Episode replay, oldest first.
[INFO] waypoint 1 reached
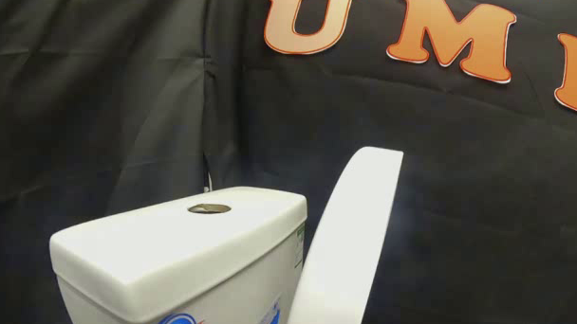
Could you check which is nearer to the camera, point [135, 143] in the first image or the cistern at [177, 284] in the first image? the cistern at [177, 284] in the first image
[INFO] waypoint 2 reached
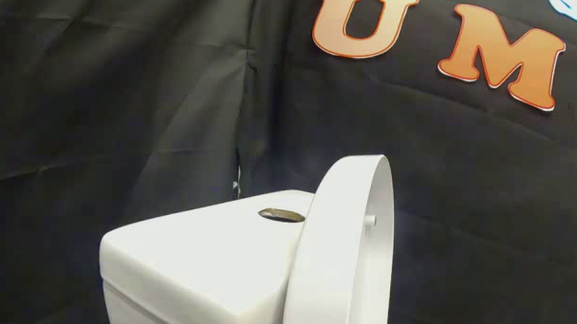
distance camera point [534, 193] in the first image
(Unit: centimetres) 70.0 cm
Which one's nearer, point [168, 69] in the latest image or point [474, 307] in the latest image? point [474, 307] in the latest image
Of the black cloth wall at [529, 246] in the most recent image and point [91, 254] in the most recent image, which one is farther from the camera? point [91, 254] in the most recent image
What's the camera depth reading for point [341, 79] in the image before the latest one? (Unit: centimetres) 95.2 cm
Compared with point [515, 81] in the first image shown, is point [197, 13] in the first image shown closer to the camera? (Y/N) N
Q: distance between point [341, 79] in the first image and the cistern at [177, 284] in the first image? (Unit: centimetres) 89.4 cm
